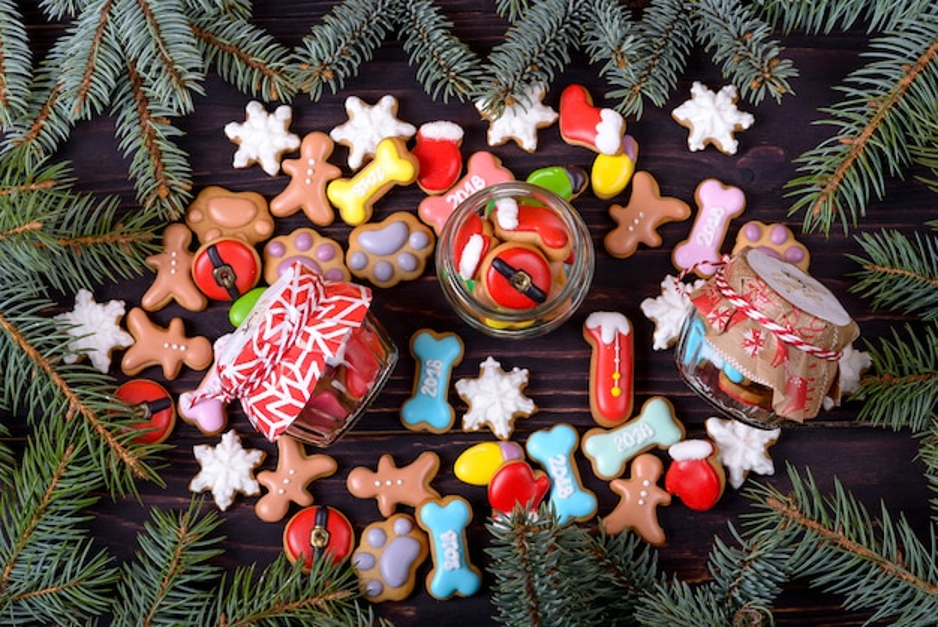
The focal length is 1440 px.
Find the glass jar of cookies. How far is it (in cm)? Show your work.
Pixel: (764, 341)
Opposite edges: (710, 278), (820, 407)
Size in pixels = √((820 − 710)² + (407 − 278)²) = 170 px
True size ≈ 8.2 cm
Depth = focal length × true size ÷ size in pixels = 1440 × 8.2 ÷ 170 = 69.5 cm
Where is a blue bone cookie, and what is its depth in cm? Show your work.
Pixel: (562, 473)
Opposite edges: (547, 431), (580, 519)
Size in pixels = √((580 − 547)² + (519 − 431)²) = 94 px
True size ≈ 5.0 cm
Depth = focal length × true size ÷ size in pixels = 1440 × 5.0 ÷ 94 = 76.6 cm
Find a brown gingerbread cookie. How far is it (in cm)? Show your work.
Pixel: (309, 182)
Opposite edges: (303, 212), (321, 132)
Size in pixels = √((321 − 303)² + (212 − 132)²) = 82 px
True size ≈ 4.4 cm
Depth = focal length × true size ÷ size in pixels = 1440 × 4.4 ÷ 82 = 77.3 cm
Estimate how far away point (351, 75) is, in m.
0.79
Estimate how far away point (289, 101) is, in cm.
78.8
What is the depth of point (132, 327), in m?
0.78
